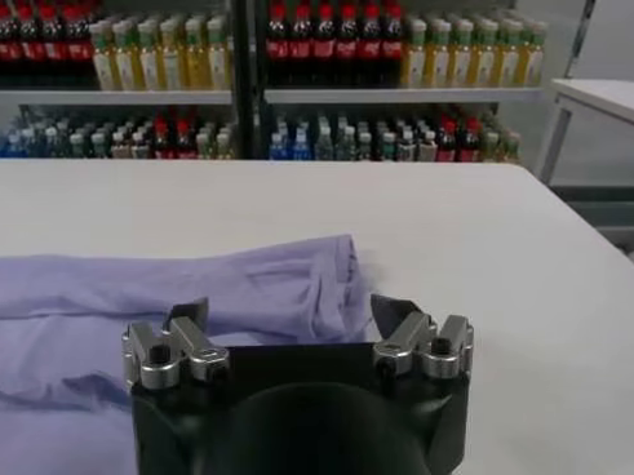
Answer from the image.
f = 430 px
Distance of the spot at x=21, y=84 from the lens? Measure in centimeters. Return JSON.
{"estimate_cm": 134.4}

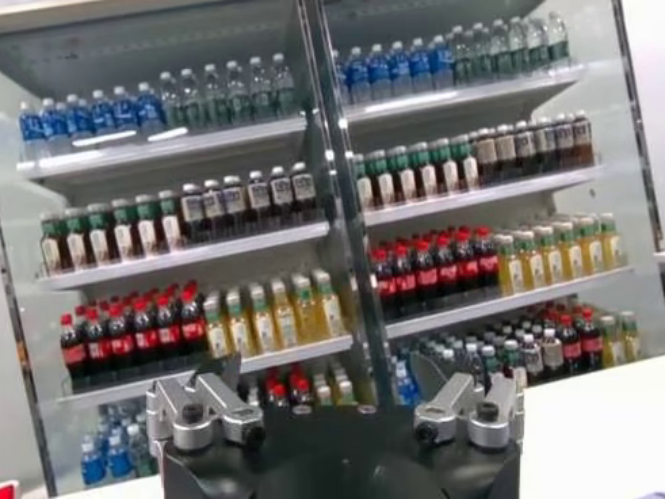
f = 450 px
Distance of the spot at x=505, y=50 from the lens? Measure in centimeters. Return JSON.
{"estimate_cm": 154.2}

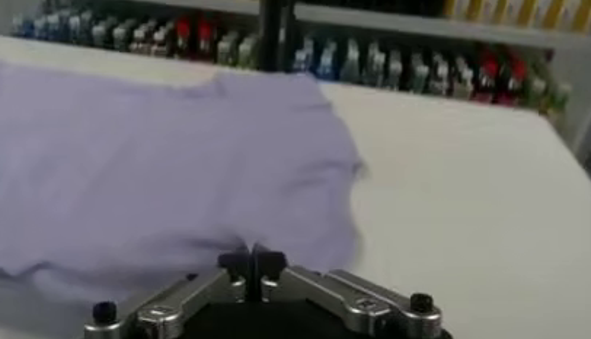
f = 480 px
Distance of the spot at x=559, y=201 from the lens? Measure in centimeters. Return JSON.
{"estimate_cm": 52.7}

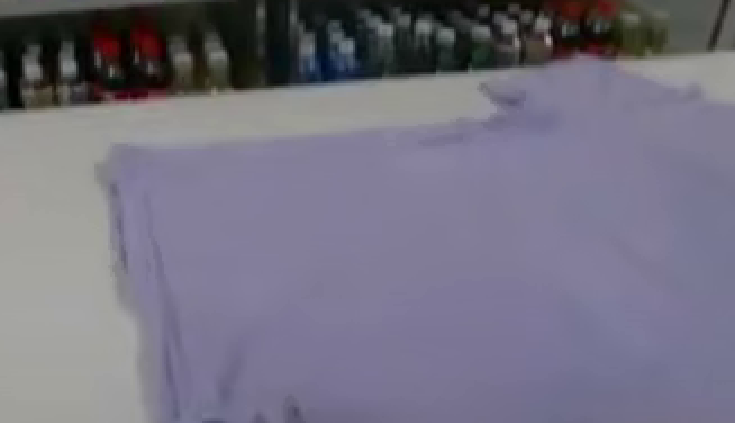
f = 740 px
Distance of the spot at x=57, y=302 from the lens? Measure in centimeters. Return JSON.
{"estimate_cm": 40.6}

